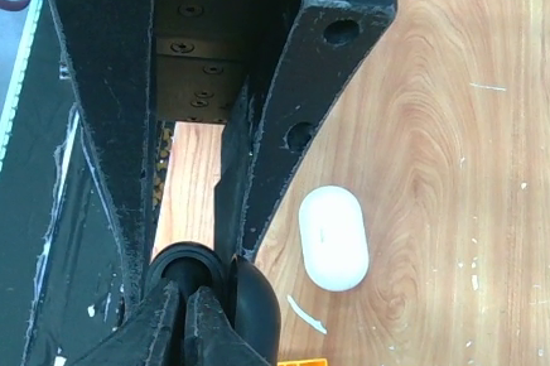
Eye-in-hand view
what side of the gripper is the white oval pebble on, horizontally speaking, in this image?
[1] left
[2] right
=> [2] right
Hey, if I nudge the gripper 200 mm forward, are the fingertips going to end up past the white oval pebble?
[1] No
[2] Yes
=> [2] Yes
